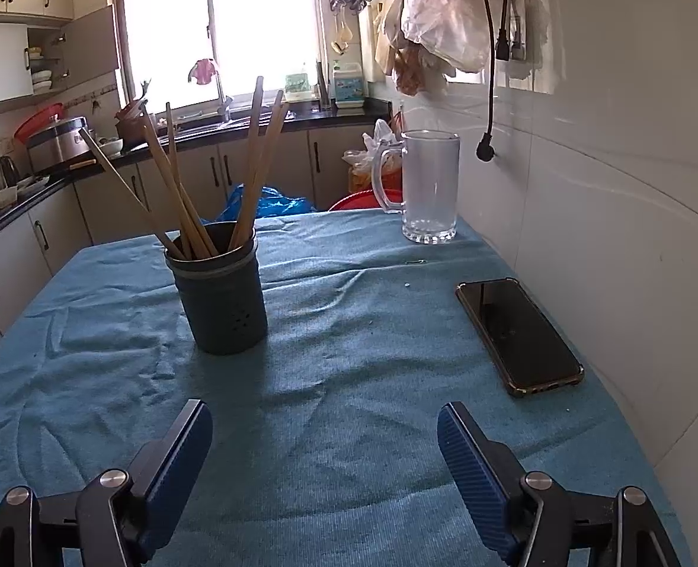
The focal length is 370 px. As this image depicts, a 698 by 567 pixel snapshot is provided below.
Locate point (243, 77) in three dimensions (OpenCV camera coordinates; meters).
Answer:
(-0.565, -1.163, 1.740)

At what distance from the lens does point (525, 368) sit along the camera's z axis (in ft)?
0.94

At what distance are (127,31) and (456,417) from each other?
7.905 ft

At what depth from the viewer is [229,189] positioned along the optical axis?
1449 mm

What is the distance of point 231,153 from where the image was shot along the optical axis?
1.37 meters

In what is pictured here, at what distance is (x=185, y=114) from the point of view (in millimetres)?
1782

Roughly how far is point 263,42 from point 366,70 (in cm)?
64.1

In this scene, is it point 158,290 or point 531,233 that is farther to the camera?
point 531,233

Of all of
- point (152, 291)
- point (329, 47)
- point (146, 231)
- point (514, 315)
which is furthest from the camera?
point (329, 47)

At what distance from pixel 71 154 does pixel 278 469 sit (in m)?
1.72

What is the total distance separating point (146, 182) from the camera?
1.36 m

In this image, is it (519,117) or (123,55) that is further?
(123,55)

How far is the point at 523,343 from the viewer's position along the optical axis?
1.023ft

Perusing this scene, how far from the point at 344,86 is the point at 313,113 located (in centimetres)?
29.3

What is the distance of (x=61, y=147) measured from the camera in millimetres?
1167

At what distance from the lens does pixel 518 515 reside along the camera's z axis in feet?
0.21

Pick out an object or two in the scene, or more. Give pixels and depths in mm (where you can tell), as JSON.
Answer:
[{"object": "clear glass mug", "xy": [428, 186]}, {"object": "black phone", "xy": [517, 334], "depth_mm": 324}, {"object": "wrinkled blue cloth", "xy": [330, 491], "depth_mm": 209}, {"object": "dark grey utensil holder", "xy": [224, 301], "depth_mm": 295}]

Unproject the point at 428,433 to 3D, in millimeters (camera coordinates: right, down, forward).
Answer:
(60, 109, 247)
